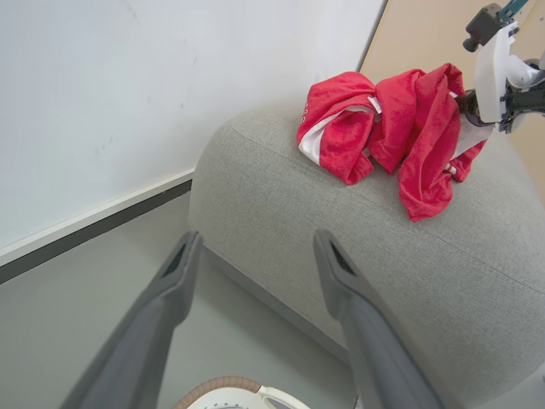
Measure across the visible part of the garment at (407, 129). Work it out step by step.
Actual size ≈ 23.0 cm
Edge pixels: (324, 81), (470, 165)
Size in pixels = sqrt((470 - 324)^2 + (165 - 81)^2) = 168 px
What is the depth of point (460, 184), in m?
0.366
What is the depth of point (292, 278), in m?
0.417
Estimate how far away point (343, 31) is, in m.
1.095
